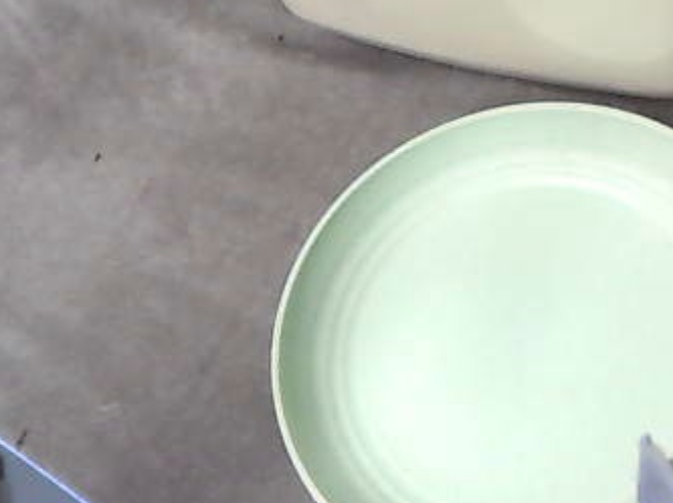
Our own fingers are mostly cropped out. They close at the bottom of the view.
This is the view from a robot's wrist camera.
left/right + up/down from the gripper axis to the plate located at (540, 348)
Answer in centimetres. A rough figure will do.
It's 8 centimetres to the right and 8 centimetres down in the gripper's frame.
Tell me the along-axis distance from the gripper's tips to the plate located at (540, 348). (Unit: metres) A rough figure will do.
Close to 0.22 metres.
